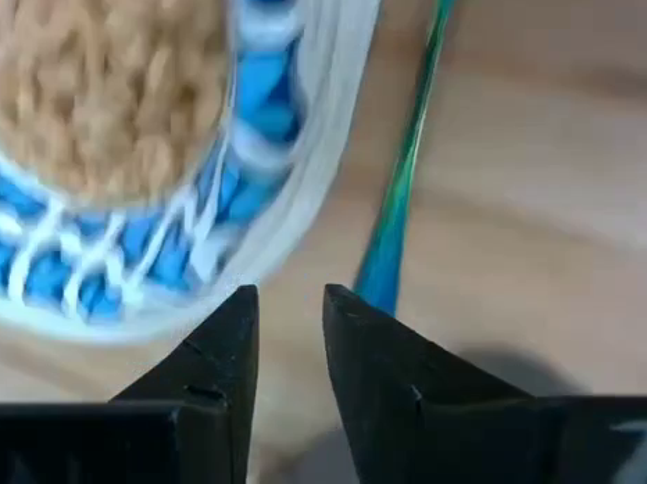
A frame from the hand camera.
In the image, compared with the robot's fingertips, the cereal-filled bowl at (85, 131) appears higher.
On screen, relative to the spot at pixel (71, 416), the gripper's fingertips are higher.
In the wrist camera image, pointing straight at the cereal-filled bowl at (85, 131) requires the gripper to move up.
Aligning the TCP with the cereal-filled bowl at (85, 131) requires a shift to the left.
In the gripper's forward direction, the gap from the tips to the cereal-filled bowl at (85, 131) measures 2.3 in.
